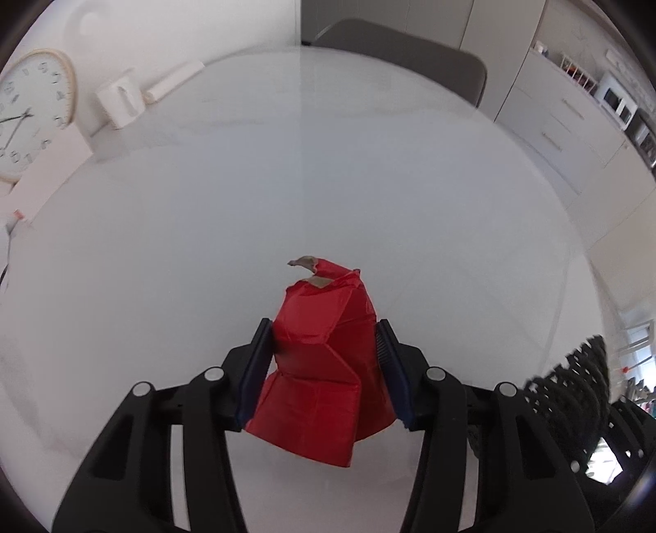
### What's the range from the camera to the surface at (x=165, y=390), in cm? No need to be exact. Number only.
7

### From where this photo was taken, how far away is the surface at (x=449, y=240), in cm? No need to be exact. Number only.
22

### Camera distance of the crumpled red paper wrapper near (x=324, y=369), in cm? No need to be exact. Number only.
8

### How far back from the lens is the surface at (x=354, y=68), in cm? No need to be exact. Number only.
39

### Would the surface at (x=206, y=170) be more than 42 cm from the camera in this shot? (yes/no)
No.

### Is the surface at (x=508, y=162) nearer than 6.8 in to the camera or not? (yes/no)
No.

